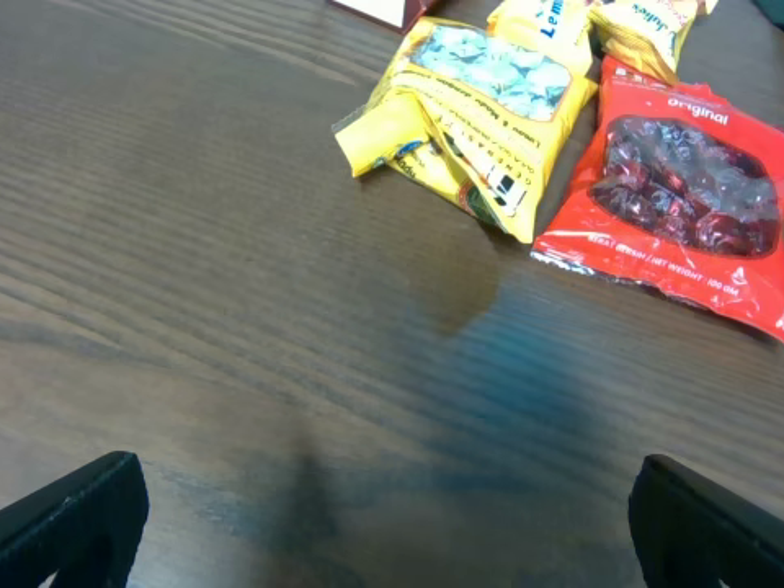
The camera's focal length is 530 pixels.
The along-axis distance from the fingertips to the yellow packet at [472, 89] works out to 18.0 cm.
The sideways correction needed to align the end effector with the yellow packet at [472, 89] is 3.9 cm right.
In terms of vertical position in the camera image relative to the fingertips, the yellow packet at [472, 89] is further up.
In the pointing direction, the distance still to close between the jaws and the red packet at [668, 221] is 14.8 cm.
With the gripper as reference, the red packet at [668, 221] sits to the right.
